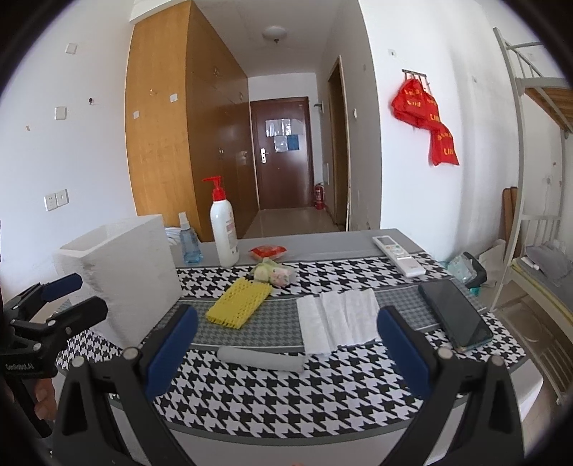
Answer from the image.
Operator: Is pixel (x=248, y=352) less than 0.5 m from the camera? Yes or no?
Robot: yes
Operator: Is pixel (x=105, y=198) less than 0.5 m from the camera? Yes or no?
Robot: no
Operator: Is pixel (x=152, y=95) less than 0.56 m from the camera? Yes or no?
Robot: no
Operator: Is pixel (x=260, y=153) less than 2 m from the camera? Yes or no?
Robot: no
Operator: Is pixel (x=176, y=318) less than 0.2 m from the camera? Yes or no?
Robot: yes
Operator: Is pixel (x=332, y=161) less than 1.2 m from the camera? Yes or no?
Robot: no
